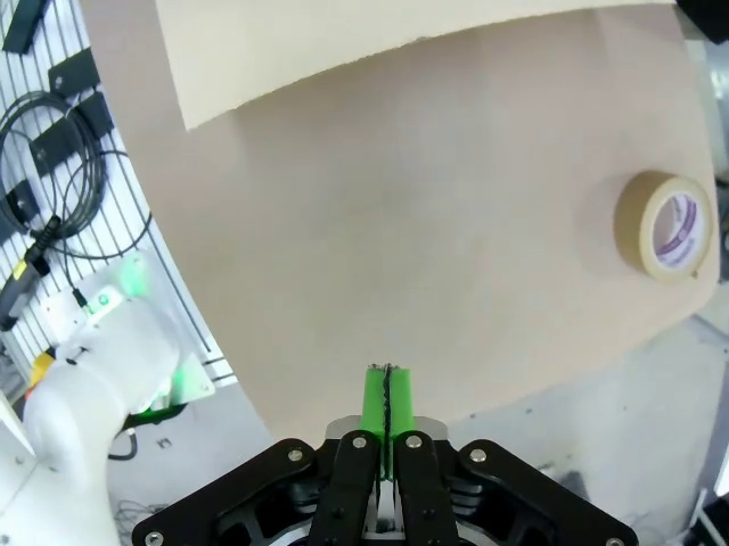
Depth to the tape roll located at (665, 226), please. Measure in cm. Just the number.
37.1
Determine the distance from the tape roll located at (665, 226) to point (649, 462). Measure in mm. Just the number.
2104
